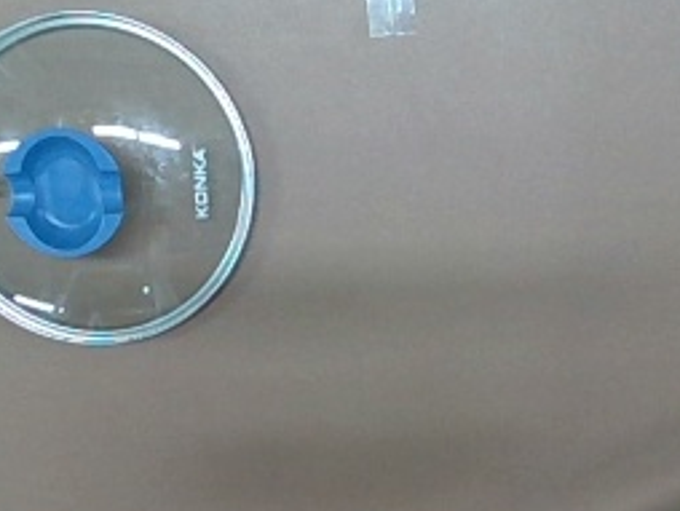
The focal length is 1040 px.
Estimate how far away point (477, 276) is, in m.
0.55
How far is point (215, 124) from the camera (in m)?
0.53
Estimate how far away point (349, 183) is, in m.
0.54
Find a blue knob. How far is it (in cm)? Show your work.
Pixel: (62, 177)
Edges: (62, 128), (69, 257)
Size in pixels = √((69 - 62)² + (257 - 128)²) = 129 px
Actual size ≈ 6.1 cm
Distance from the camera = focal length × actual size / size in pixels = 1040 × 6.1 / 129 = 49.2 cm
